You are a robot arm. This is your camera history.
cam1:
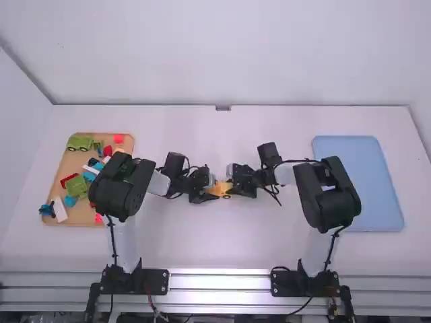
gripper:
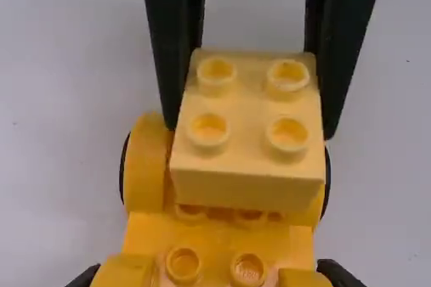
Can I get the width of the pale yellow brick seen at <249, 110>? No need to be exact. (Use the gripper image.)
My estimate is 3 cm.
